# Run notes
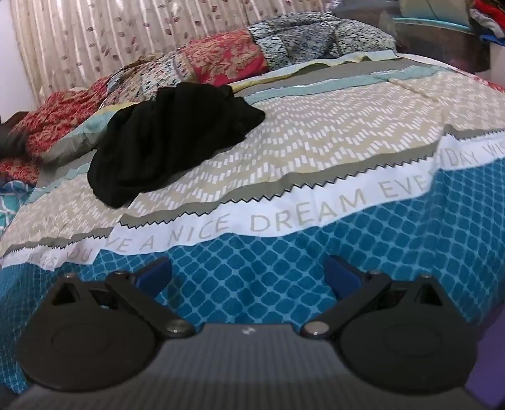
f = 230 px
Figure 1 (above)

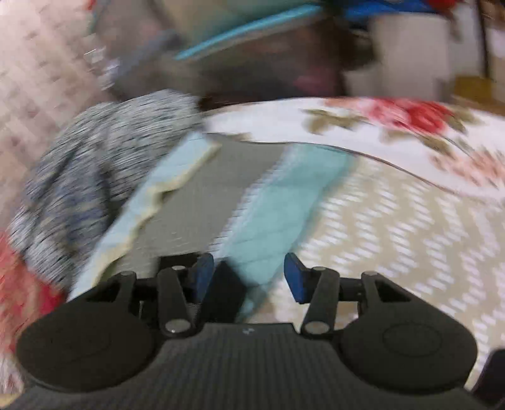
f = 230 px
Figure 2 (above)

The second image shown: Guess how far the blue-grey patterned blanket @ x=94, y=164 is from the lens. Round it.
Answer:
Approximately 52 cm
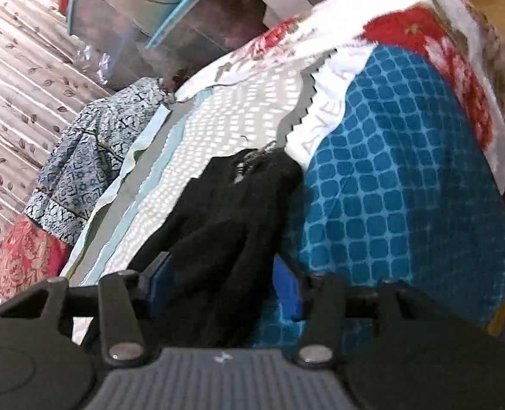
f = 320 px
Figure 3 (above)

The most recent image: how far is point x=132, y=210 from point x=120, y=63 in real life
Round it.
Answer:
Approximately 95 cm
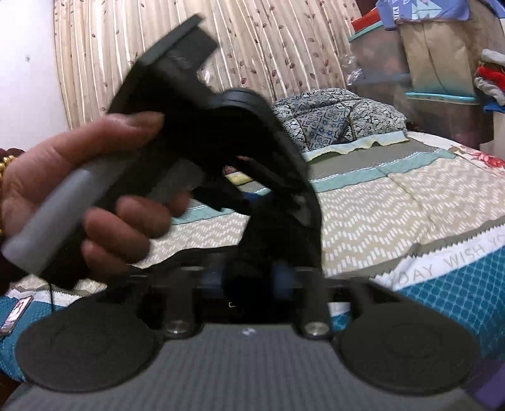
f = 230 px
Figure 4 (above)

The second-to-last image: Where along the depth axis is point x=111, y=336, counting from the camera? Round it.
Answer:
Approximately 6 cm
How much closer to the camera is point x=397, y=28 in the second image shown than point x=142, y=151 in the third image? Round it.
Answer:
41 cm
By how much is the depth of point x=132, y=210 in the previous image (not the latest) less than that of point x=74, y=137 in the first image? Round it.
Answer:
26 cm
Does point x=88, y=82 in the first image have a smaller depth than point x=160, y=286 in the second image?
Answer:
No
